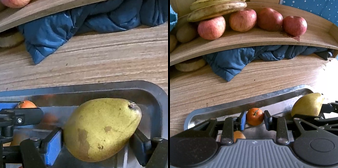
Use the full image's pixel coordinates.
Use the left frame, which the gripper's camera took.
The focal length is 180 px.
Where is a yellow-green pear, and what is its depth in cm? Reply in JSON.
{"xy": [101, 129], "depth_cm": 11.8}
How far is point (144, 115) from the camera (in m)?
0.177
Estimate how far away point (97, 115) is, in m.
0.122
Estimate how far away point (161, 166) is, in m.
0.068
